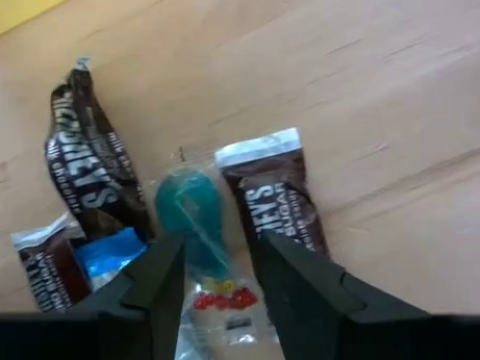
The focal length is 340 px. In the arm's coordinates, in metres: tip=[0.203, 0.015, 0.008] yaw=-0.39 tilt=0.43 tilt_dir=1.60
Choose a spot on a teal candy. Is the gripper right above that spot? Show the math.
Teal candy: at (187, 201)
Spot straight below the gripper: (228, 236)
Gap right in the image ≈ -0.014 m
Gap up in the image ≈ 0.014 m
Image right, in the arm's axes = (cos(yaw), sin(yaw)) = (cos(-0.39), sin(-0.39)) = (0.925, -0.380)
Image up, in the arm's axes = (-sin(yaw), cos(yaw)) = (0.380, 0.925)
Move = gap right · image right + gap up · image up = -0.014 · (0.925, -0.380) + 0.014 · (0.380, 0.925) = (-0.008, 0.018) m
Target = tip + move = (0.203, 0.015) + (-0.008, 0.018) = (0.195, 0.033) m
Distance to move = √((-0.008)² + 0.018²) = 0.01970 m
Lined up (within 0.02 m)? 0.01970 < 0.02, so yes
